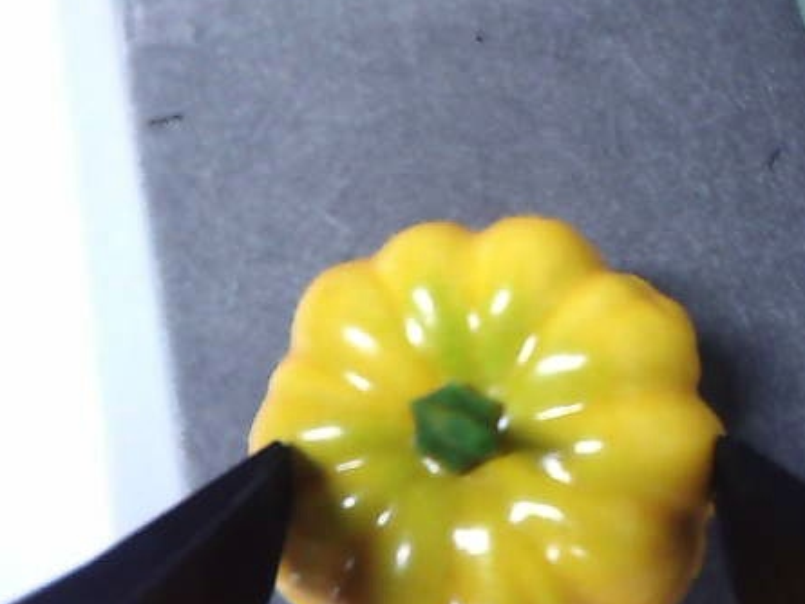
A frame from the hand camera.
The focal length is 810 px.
lateral gap from the gripper to the green stem: Left by 0.7 cm
vertical TCP jog to the green stem in wrist frame: Up by 1.3 cm
